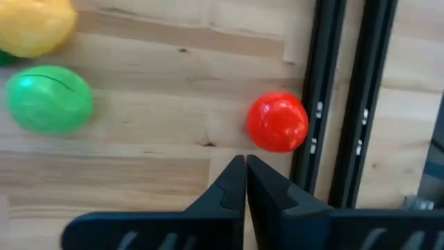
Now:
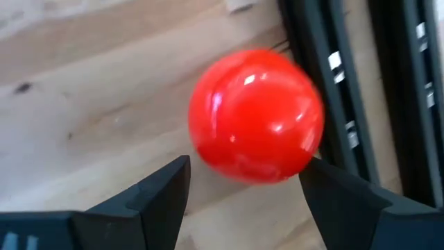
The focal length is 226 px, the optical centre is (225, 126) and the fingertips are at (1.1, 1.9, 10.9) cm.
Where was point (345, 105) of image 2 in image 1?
[316, 130]
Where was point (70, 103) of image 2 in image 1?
[197, 66]
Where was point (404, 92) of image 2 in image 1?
[347, 141]
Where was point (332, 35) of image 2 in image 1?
[323, 95]
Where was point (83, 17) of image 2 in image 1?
[223, 34]
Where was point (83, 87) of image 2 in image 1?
[207, 62]
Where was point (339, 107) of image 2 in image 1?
[312, 130]
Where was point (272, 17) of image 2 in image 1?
[301, 74]
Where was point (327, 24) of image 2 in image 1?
[323, 89]
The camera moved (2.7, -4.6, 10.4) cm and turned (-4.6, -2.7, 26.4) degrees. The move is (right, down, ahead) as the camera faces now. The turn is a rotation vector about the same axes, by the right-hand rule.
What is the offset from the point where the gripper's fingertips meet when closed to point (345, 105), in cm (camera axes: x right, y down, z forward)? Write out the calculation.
Same point in image 1: (316, 130)
Lens distortion: small
With the camera's turn undone = (316, 130) rotated by (4.6, 2.7, -26.4) degrees = (317, 68)
Disparity in y = 68 − 105 = -37 px
Pixels from centre = 68 − 126 = -58 px
Depth = (focal length × move down − pixels from centre × move ahead) / disparity = (226 × (-4.6) − (-58) × 10.4) / (-37) = (-1039.6 − (-603.2)) / (-37) = -436.4 / (-37) = 11.8 cm
Right of the camera = (x − centre x) × depth / focal length = (345 − 225) × 11.8 / 226 = 6.3 cm
Down from the camera = (y − centre y) × depth / focal length = (105 − 126) × 11.8 / 226 = -1.1 cm
Offset = (right, down, depth) − fingertips = (6.3, -1.1, 11.8) − (1.1, 1.9, 10.9) = (5.2, -3.0, 0.9) cm
Would the fingertips close on that exact spot? no
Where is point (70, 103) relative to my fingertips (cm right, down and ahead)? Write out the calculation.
Same point in image 1: (197, 66)
Lens distortion: small
With the camera's turn undone = (197, 66) rotated by (4.6, 2.7, -26.4) degrees = (179, 64)
Disparity in x = 179 − 70 = 109 px
Pixels from centre = 179 − 225 = -46 px
Depth = (focal length × move right − pixels from centre × move ahead) / disparity = (226 × 2.7 − (-46) × 10.4) / 109 = (610.2 − (-478.4)) / 109 = 1088.6 / 109 = 10.0 cm
Right of the camera = (x − centre x) × depth / focal length = (70 − 225) × 10.0 / 226 = -6.9 cm
Down from the camera = (y − centre y) × depth / focal length = (103 − 126) × 10.0 / 226 = -1.0 cm
Offset = (right, down, depth) − fingertips = (-6.9, -1.0, 10.0) − (1.1, 1.9, 10.9) = (-8.0, -2.9, -0.9) cm
Would the fingertips close on that exact spot? no
